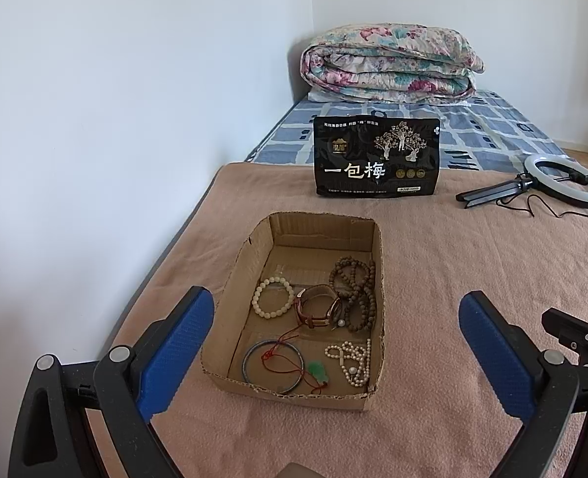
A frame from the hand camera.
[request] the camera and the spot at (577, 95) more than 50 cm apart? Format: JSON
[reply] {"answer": true}
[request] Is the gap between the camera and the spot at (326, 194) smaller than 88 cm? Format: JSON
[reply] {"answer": true}
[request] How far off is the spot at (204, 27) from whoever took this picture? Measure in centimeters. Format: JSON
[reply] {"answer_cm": 51.0}
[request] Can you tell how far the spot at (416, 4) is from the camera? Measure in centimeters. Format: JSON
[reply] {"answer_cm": 110.3}
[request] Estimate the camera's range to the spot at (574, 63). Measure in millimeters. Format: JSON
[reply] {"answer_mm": 951}
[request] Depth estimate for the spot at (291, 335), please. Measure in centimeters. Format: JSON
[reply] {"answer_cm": 35.1}
